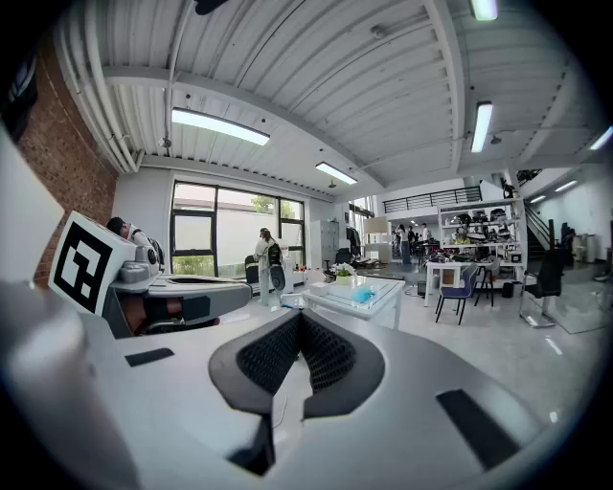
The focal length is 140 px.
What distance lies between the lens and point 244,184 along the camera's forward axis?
10.435ft

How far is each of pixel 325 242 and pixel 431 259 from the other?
276.0 cm

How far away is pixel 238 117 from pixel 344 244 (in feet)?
14.552

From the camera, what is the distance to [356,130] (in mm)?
1901

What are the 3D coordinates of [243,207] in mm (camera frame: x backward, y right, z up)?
(-3485, -1515, 830)

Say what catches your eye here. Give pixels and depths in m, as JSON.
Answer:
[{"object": "blue trash", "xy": [362, 295], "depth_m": 0.915}]

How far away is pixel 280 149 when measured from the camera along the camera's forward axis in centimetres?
241.4

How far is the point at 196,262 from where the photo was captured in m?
2.735

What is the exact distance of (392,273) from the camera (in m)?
3.850

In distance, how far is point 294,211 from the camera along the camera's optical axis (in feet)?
14.938

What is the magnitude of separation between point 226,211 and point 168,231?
53.74 inches

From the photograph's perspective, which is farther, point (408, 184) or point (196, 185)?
point (408, 184)

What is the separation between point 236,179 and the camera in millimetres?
3031

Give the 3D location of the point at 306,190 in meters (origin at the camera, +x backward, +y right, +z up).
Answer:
(-4.340, 0.078, 1.512)

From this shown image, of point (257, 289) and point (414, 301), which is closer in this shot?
point (414, 301)

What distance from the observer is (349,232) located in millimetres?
5353

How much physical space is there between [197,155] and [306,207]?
10.853ft

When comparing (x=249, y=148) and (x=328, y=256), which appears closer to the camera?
(x=249, y=148)
